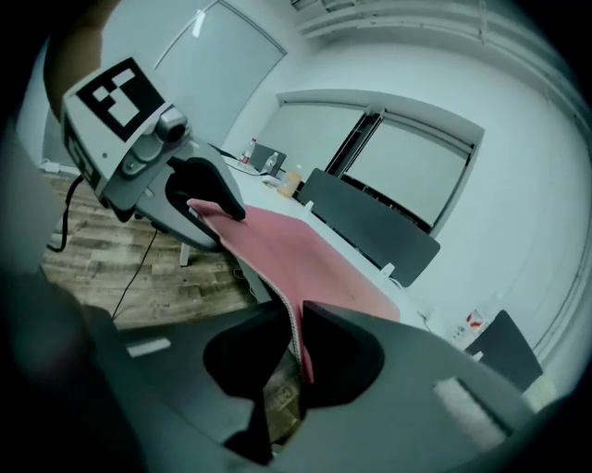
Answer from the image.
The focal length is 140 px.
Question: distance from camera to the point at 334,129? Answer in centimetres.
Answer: ~98.1 centimeters

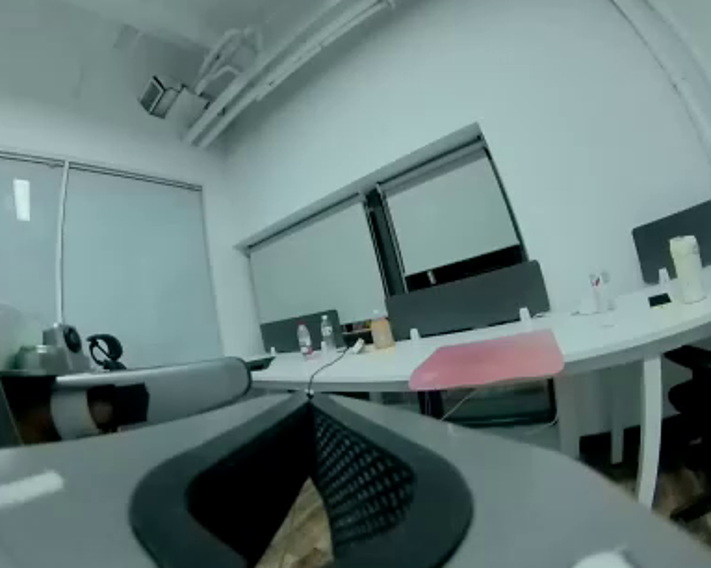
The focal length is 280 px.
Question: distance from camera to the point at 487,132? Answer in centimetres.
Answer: ~126.4 centimeters

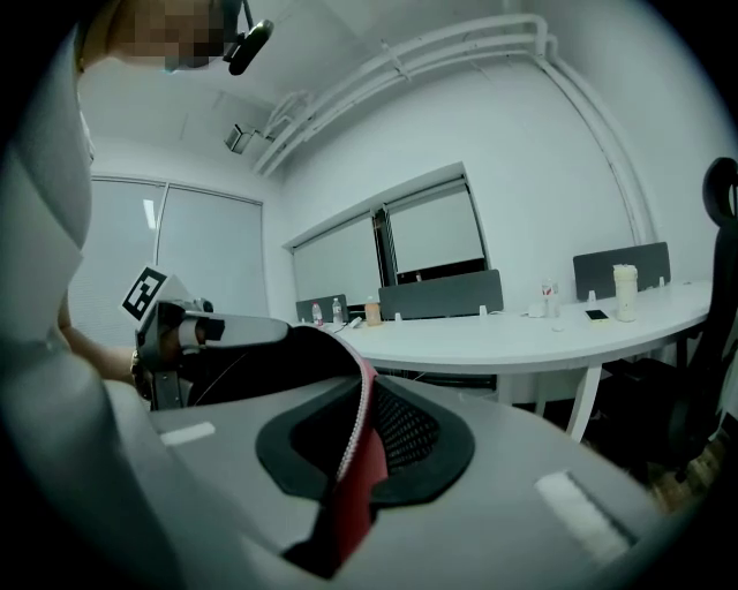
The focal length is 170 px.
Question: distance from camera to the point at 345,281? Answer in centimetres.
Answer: ~166.5 centimeters

